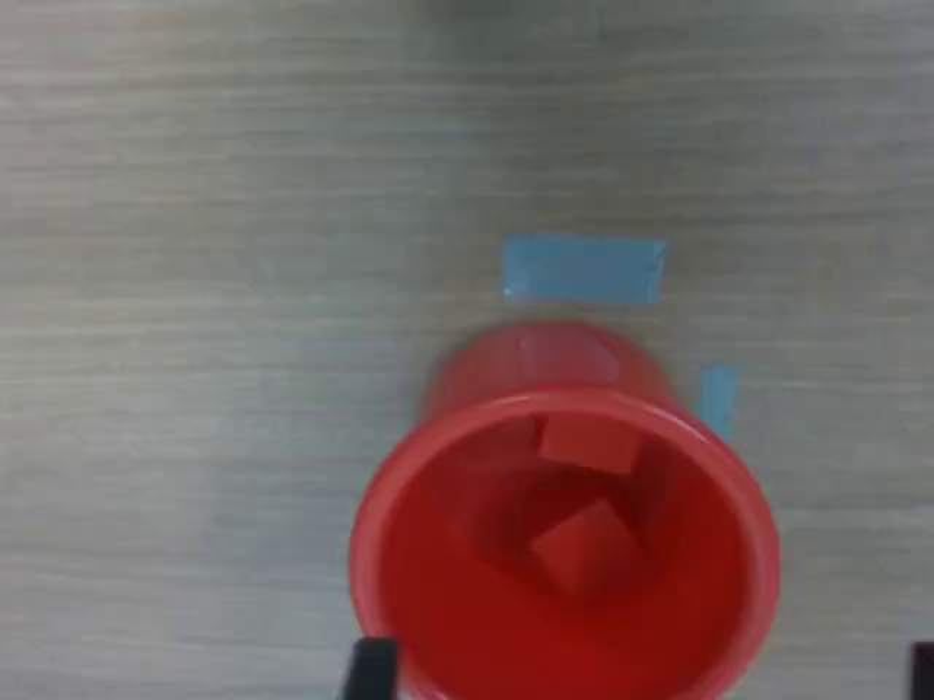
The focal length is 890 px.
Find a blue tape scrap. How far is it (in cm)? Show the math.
Pixel: (562, 269)
Edge pixels: (503, 265), (662, 273)
Span in the image = sqrt((662 - 503)**2 + (273 - 265)**2) = 159 px
Real span ~ 4.4 cm
Depth = focal length * real span / span in the image = 890 * 4.4 / 159 = 24.6 cm
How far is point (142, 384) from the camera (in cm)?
26.8
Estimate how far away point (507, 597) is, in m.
0.260
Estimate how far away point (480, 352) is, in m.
0.239
